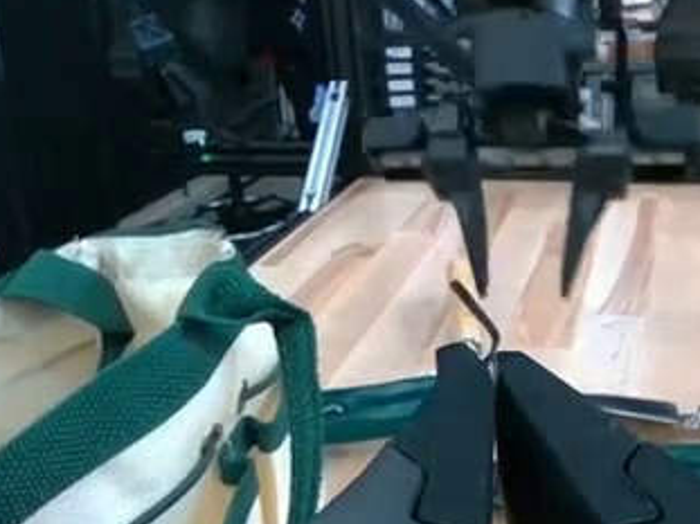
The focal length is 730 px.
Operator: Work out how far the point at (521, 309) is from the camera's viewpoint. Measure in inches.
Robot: 19.5
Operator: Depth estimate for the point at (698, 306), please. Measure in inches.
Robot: 18.3
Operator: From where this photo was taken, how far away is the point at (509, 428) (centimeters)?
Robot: 8.6
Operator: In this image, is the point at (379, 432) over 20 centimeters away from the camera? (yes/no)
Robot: Yes
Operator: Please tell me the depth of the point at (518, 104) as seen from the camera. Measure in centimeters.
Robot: 35.7
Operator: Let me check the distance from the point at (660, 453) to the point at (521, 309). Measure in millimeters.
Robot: 435
